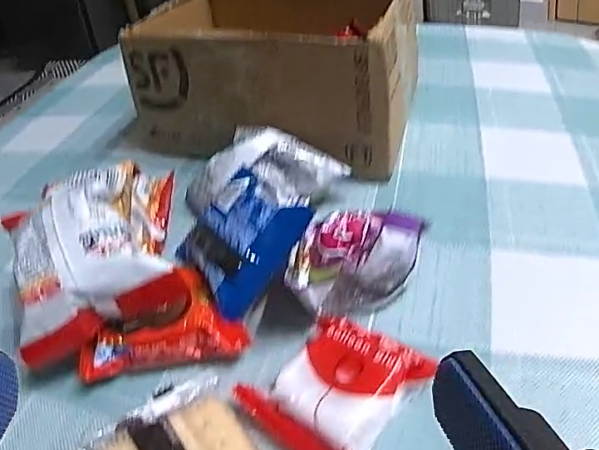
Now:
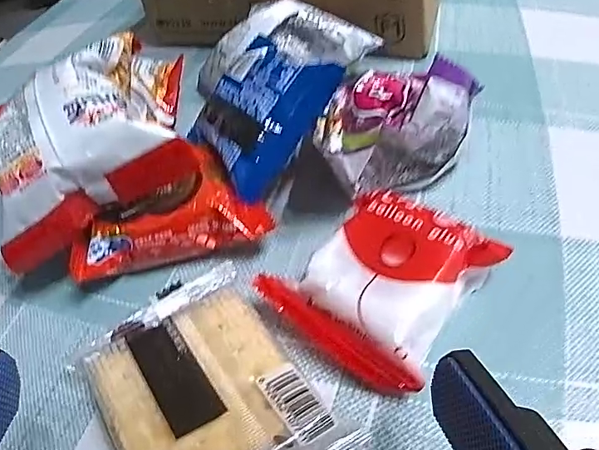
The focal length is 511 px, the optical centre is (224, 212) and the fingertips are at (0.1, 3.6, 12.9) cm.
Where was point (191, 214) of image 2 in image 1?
[182, 330]
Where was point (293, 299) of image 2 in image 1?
[264, 406]
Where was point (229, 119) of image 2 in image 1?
[215, 247]
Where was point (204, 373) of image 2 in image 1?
out of view
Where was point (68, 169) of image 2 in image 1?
[82, 290]
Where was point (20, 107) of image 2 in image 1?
[39, 230]
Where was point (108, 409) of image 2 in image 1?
out of view
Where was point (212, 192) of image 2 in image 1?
[199, 312]
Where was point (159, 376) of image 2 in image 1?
out of view
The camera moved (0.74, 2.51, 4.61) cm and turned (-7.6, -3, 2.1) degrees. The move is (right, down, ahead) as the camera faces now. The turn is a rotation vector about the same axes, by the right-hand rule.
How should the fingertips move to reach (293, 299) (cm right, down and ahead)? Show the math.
In image 1: (264, 406)
Lens distortion: too large to triangulate
Depth ≈ 17.6 cm
Right of the camera = (x - centre x) · depth / focal length = (293 - 224) · 17.6 / 511 = 2.4 cm
Down from the camera = (y - centre y) · depth / focal length = (299 - 212) · 17.6 / 511 = 3.0 cm
From the fingertips = (right, down, depth) - fingertips = (2.4, 3.0, 17.6) - (0.1, 3.6, 12.9) = (2.3, -0.6, 4.7) cm
Would closing now pinch that exact spot? no
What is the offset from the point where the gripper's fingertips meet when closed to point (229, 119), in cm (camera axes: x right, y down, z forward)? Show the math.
In image 1: (215, 247)
Lens distortion: small
With the camera's turn undone = (215, 247) rotated by (7.6, 3, -2.1) degrees = (242, 179)
Disparity in y = 179 - 119 = 60 px
Pixels from centre = 179 - 212 = -33 px
Depth = (focal length · move down - pixels from centre · move ahead) / disparity = (511 · 2.51 - (-33) · 4.61) / 60 = (1282.61 - (-152.13)) / 60 = 1434.74 / 60 = 23.9 cm
Right of the camera = (x - centre x) · depth / focal length = (229 - 224) · 23.9 / 511 = 0.2 cm
Down from the camera = (y - centre y) · depth / focal length = (119 - 212) · 23.9 / 511 = -4.3 cm
From the fingertips = (right, down, depth) - fingertips = (0.2, -4.3, 23.9) - (0.1, 3.6, 12.9) = (0.1, -7.9, 11.0) cm
Would closing now pinch that exact spot? no
